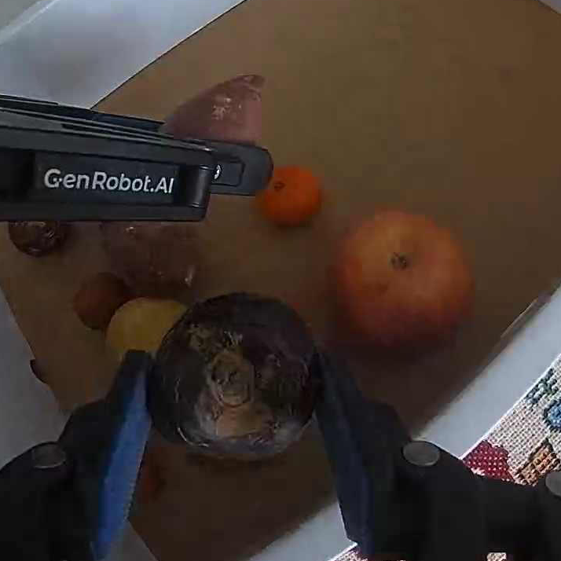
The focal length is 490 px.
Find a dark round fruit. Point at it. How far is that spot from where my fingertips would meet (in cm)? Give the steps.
Where the fingertips would meet: at (234, 373), depth ≈ 12.9 cm
Dark round fruit: at (234, 388), depth ≈ 10.0 cm
Ahead = object depth − fingertip depth = 10.0 − 12.9 = -2.9 cm
Right of the fingertips ≈ 0.0 cm
Down from the fingertips ≈ -0.5 cm
Straight-line distance = √(ahead² + right² + down²) = √((-2.9)² + 0.0² + (-0.5)²) = 2.9 cm
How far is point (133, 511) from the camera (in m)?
0.222
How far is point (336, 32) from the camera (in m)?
0.309
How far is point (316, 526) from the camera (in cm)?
12.1
